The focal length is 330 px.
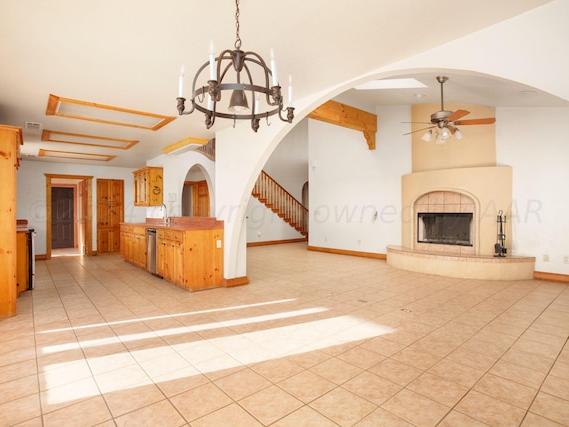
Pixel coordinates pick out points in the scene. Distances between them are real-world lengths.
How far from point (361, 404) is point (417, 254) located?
16.2 feet

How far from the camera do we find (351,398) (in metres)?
2.18

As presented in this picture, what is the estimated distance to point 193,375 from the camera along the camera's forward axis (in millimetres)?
2493

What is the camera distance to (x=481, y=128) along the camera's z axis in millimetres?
6323

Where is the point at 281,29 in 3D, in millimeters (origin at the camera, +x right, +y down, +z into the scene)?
(-24, -1427, 2524)

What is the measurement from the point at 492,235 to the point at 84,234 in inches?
405

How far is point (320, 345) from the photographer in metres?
3.03

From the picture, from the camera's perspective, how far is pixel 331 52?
9.59 ft

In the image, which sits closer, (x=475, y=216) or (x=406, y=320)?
(x=406, y=320)

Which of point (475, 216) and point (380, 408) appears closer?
point (380, 408)

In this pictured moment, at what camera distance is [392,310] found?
4053mm

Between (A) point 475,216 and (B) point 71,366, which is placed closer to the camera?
(B) point 71,366

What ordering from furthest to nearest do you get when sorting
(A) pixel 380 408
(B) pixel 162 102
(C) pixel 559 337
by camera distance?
(B) pixel 162 102, (C) pixel 559 337, (A) pixel 380 408

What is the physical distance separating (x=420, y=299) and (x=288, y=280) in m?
2.22

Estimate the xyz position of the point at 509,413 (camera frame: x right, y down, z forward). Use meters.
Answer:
(1.39, 1.24, 2.01)

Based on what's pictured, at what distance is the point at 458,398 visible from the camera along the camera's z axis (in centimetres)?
217

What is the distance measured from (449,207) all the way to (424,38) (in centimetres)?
487

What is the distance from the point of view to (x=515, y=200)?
5.99 meters

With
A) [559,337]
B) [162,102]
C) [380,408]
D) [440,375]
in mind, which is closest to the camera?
[380,408]

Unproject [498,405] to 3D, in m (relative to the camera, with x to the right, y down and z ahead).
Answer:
(1.38, 1.24, 2.10)

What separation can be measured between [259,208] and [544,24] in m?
9.31

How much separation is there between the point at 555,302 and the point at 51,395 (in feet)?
18.5

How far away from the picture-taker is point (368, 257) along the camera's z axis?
27.1 ft
